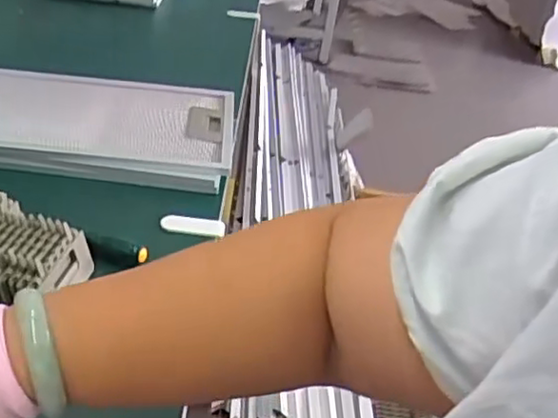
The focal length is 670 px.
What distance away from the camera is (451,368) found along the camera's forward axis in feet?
0.930

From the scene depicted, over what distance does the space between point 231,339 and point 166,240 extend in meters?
0.286

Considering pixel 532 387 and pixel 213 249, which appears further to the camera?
pixel 213 249

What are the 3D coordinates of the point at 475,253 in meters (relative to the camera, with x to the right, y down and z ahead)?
(0.078, 0.018, 0.281)

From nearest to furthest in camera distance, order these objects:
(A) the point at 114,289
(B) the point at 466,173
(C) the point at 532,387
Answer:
(C) the point at 532,387 → (B) the point at 466,173 → (A) the point at 114,289

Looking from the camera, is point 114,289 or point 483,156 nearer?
point 483,156

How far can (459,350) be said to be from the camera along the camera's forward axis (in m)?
0.280

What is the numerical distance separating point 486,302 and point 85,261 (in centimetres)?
36.2

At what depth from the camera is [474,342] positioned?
276 millimetres

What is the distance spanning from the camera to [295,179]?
3.375ft

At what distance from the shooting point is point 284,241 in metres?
0.360

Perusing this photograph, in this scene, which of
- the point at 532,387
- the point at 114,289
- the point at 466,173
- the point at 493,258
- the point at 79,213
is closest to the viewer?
the point at 532,387

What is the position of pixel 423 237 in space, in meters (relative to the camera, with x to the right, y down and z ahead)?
(0.061, 0.012, 0.297)

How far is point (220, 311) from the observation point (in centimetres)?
35.1

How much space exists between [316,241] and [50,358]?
15.2cm

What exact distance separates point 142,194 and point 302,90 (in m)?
0.679

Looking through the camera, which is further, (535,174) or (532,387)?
(535,174)

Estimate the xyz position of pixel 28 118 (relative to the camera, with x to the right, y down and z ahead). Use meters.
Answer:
(-0.323, -0.117, 0.827)

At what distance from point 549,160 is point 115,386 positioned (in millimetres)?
232

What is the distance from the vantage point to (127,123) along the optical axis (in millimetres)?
844

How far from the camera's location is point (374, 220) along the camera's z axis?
1.211 ft

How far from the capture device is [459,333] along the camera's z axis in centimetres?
27.9

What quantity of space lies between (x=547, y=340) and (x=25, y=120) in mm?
740
